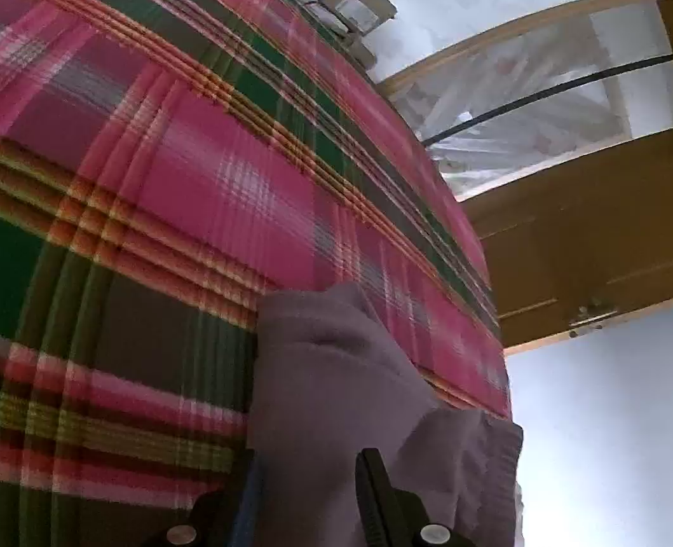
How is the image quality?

The picture is somewhat soft and grainy, with the pale wall at the lower right looking very bright.

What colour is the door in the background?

Brown

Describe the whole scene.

A piece of plain fabric, possibly a garment, lies on a large surface covered with a multicoloured plaid cloth, with two dark gripper fingers at the bottom edge. In the background there is a wooden door with a metal latch, a pale wall, and a wood-framed opening with what looks like clear plastic behind it. The view is tilted.

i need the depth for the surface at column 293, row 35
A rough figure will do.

Approx. 14 in

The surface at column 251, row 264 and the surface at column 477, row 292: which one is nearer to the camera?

The surface at column 251, row 264

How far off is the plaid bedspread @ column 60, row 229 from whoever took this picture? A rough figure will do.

Approx. 4 in

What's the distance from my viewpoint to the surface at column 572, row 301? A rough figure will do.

Approx. 44 in

